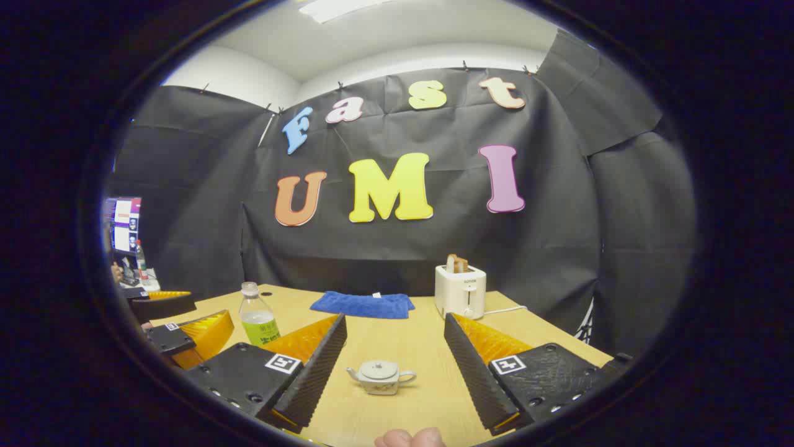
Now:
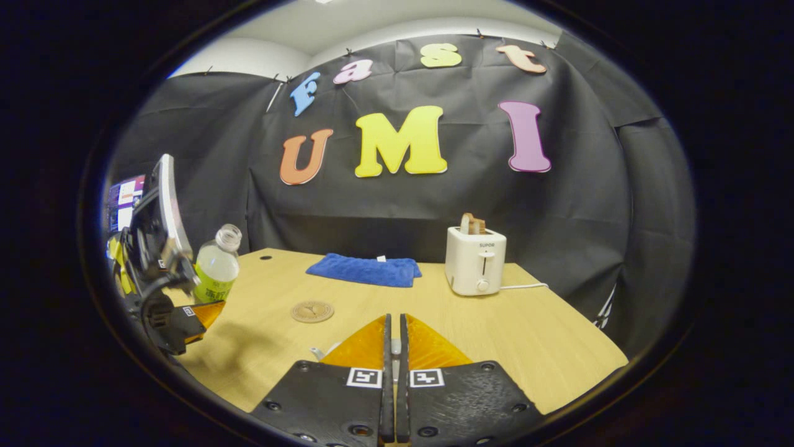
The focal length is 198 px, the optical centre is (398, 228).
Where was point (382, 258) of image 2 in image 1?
[377, 294]
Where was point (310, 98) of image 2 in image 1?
[303, 136]
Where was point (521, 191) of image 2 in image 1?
[499, 229]
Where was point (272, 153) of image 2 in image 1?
[266, 191]
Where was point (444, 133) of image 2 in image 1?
[430, 180]
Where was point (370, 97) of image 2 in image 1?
[362, 141]
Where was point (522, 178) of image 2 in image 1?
[499, 217]
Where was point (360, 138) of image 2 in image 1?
[353, 184]
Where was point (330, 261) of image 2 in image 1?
[330, 298]
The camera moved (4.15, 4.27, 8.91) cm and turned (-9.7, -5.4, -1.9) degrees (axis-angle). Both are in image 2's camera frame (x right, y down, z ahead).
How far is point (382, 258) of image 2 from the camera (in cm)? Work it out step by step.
In image 1: (377, 294)
Lens distortion: too large to triangulate
Depth by eye ~ 73.4 cm
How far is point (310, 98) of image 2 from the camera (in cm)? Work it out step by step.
In image 1: (303, 136)
Lens distortion: too large to triangulate
Depth by eye ~ 81.8 cm
